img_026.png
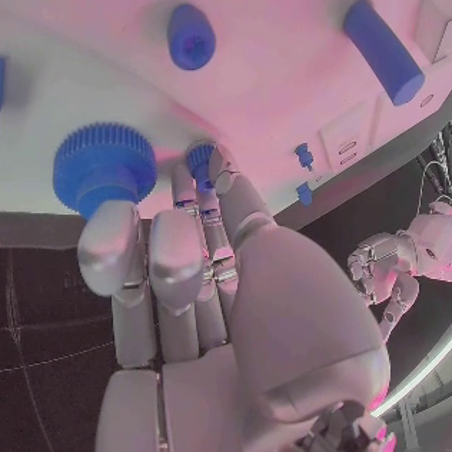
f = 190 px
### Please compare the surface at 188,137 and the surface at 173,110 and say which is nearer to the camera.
The surface at 173,110.

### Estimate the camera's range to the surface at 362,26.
54 millimeters.

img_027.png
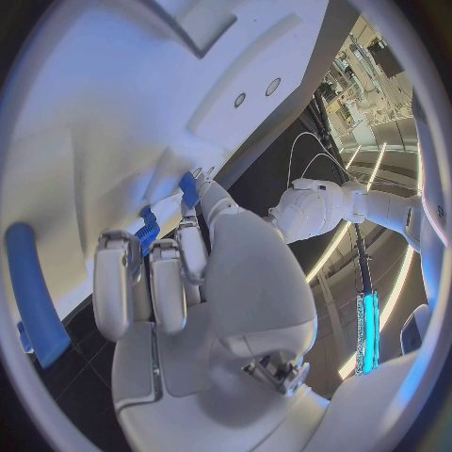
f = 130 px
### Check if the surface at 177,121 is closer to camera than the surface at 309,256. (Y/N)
Y.

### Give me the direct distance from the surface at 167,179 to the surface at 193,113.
58 millimeters.

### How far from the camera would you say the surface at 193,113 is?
73 millimeters.

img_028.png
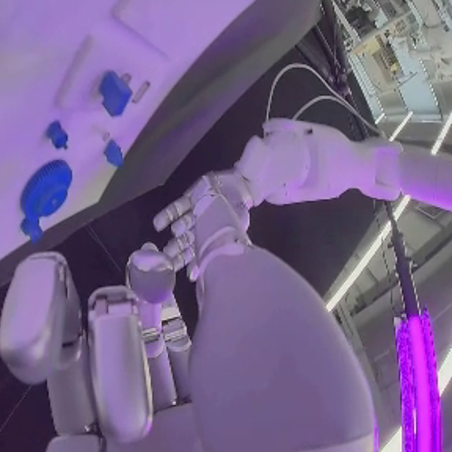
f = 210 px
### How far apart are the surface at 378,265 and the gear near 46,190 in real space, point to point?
3944 millimeters.

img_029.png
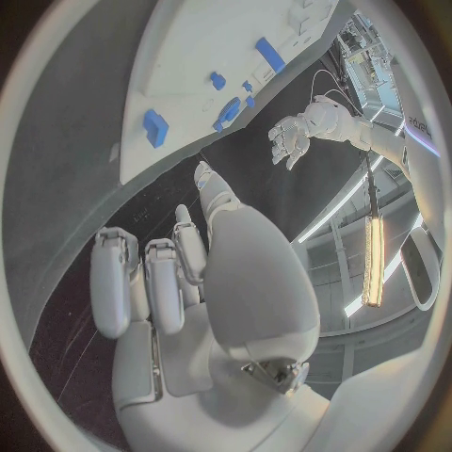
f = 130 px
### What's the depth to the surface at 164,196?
721 millimeters.

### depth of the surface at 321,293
2205 millimeters.

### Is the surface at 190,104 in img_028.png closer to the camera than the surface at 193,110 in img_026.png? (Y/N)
N.

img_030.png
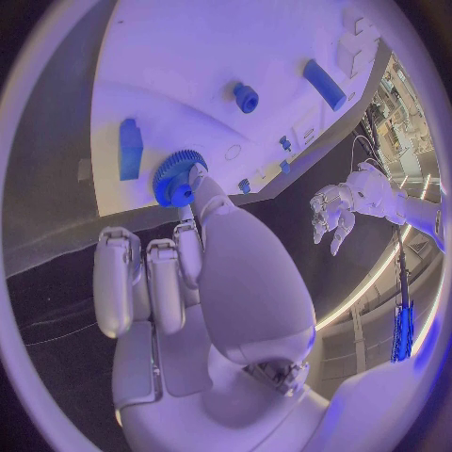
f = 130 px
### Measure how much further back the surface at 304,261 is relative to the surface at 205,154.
781 millimeters.

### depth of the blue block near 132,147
53 millimeters.

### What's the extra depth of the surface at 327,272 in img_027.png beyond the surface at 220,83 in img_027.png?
2555 millimeters.

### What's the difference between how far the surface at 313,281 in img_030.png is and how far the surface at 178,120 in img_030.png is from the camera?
827 millimeters.

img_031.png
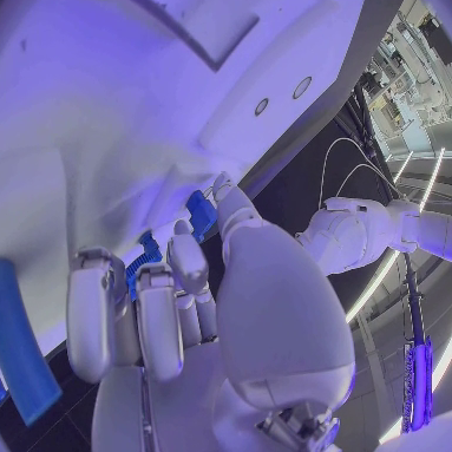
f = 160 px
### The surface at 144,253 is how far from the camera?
167 millimeters.

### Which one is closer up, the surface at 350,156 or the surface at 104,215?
The surface at 104,215.

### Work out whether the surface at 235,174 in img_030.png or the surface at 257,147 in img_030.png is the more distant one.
The surface at 235,174 in img_030.png.

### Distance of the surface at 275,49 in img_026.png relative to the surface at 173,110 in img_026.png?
60 millimeters.

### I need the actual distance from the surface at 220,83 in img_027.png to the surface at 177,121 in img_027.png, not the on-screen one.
35 millimeters.

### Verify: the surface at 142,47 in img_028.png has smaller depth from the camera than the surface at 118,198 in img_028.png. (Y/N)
Y.

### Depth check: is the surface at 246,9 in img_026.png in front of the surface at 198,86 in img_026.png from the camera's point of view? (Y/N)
Y.

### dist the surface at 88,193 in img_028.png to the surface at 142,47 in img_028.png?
211 millimeters.

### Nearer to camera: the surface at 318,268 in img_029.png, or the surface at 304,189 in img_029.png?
The surface at 304,189 in img_029.png.

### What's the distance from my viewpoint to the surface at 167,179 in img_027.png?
113 millimeters.

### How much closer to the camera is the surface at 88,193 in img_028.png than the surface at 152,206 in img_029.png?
364 millimeters.

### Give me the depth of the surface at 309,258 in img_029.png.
2819 millimeters.

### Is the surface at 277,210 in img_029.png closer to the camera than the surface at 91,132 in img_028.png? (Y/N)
N.

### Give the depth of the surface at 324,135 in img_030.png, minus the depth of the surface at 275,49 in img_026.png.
175 millimeters.

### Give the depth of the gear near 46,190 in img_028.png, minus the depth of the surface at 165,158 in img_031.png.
77 millimeters.

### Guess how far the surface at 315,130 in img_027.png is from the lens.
490 millimeters.

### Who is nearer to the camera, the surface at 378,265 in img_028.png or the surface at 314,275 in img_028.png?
The surface at 314,275 in img_028.png.

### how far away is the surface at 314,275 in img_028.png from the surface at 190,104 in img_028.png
1159 millimeters.

